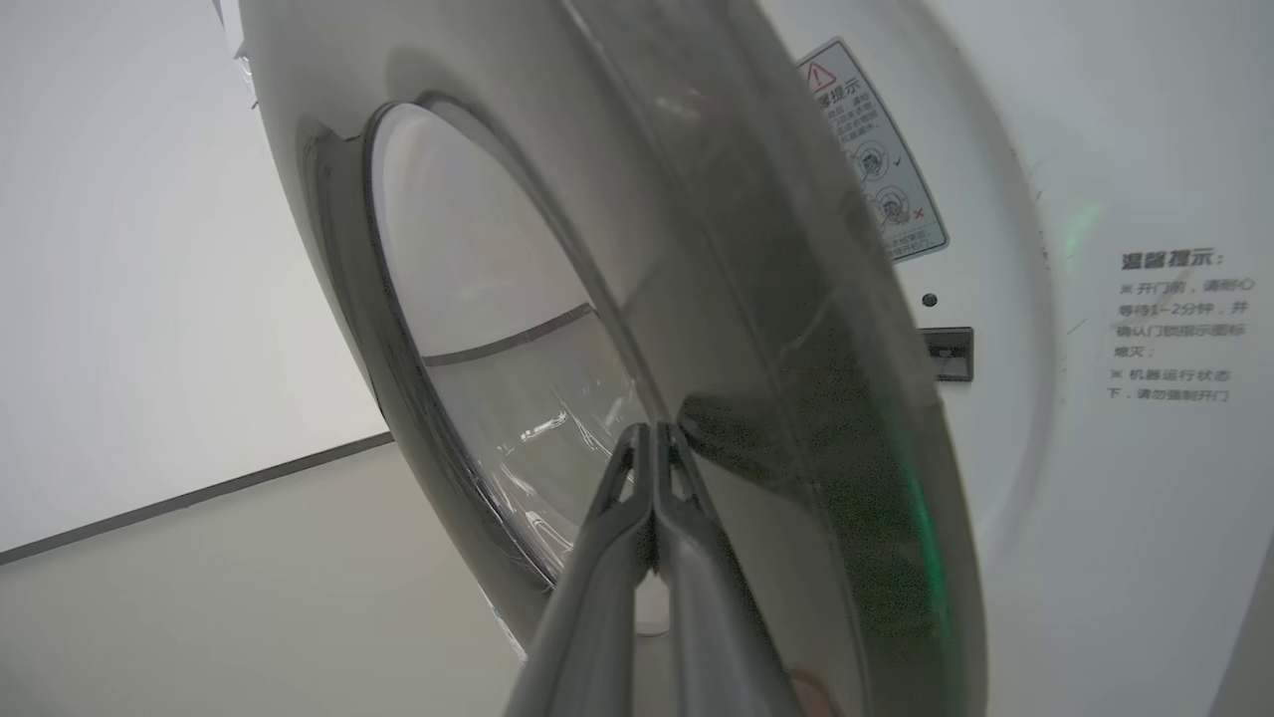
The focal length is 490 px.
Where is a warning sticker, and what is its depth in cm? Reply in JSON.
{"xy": [873, 147], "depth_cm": 16.9}
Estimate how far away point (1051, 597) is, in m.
0.18
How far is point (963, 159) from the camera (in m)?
0.15
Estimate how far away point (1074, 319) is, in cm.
14.5
